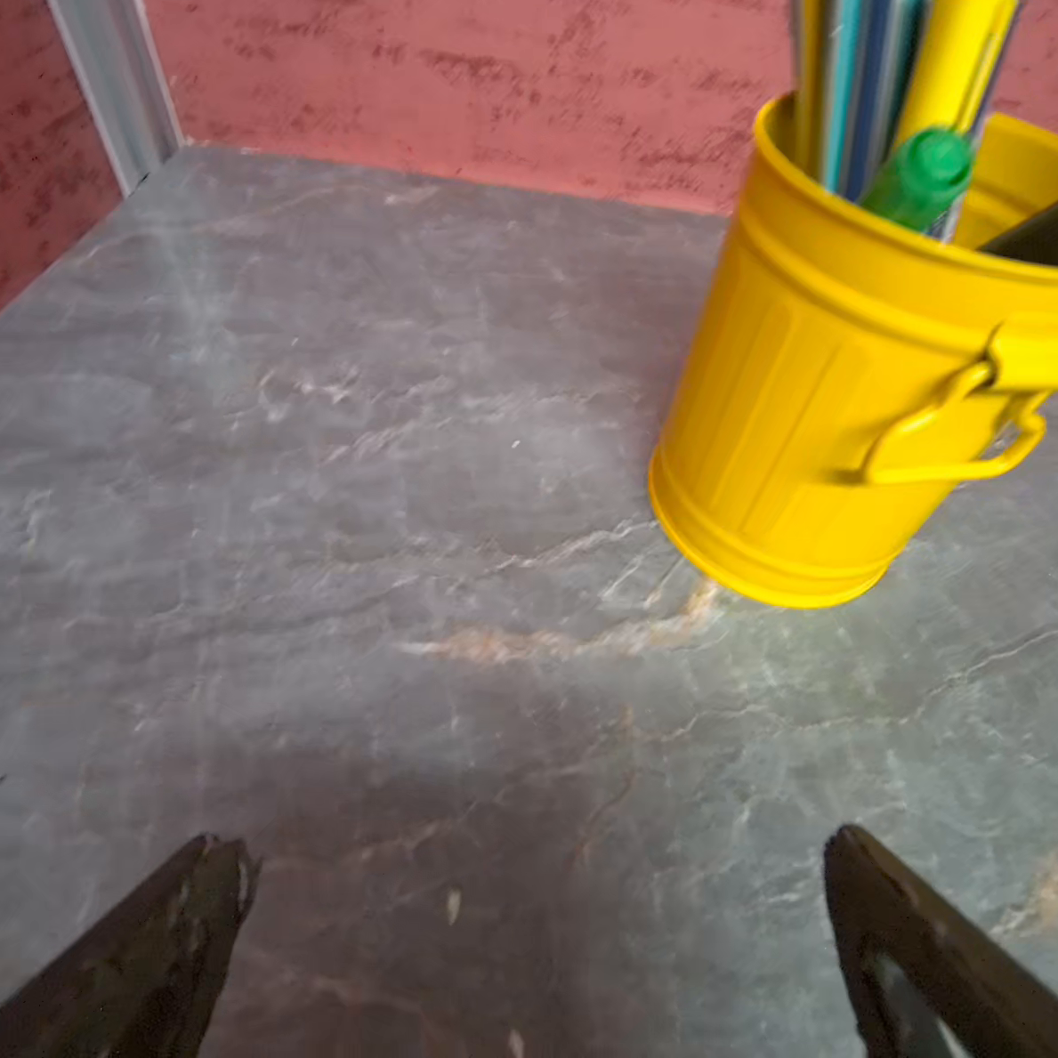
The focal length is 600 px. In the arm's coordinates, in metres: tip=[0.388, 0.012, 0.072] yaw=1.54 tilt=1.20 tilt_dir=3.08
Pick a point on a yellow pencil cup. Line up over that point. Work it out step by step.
Yellow pencil cup: pixel (835, 406)
Going straight down, the gripper lands at: (507, 935)
Gap right in the image ~ 0.074 m
Gap up in the image ~ 0.091 m
Image right, in the arm's axes = (cos(yaw), sin(yaw)) = (cos(1.54), sin(1.54)) = (0.031, 1.000)
Image up, in the arm's axes = (-sin(yaw), cos(yaw)) = (-1.000, 0.031)
Move = gap right * image right + gap up * image up = 0.074 * (0.031, 1.000) + 0.091 * (-1.000, 0.031) = (-0.089, 0.077) m
Goal = tip + move = (0.388, 0.012) + (-0.089, 0.077) = (0.299, 0.089) m
Distance to move = sqrt((-0.089)**2 + 0.077**2) = 0.118 m
Lined up already (within 0.02 m)? 0.118 >= 0.02, so no
